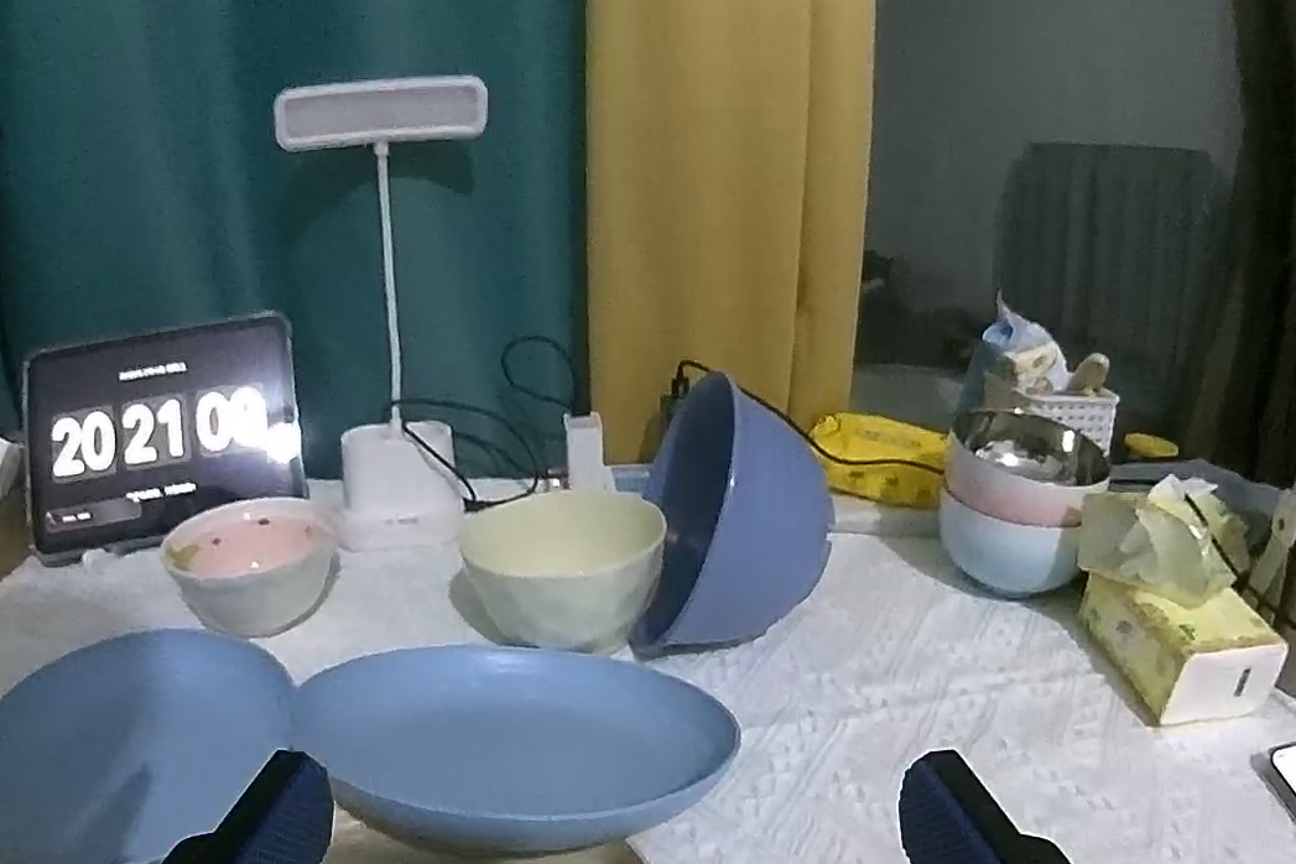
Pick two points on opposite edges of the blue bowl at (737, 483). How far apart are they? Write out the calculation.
True span: about 13.2 cm
Edge pixels: (725, 644), (748, 395)
Span in the image = sqrt((748 - 725)^2 + (644 - 395)^2) = 250 px
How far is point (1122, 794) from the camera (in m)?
0.301
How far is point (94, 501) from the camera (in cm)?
51.7
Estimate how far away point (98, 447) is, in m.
0.521
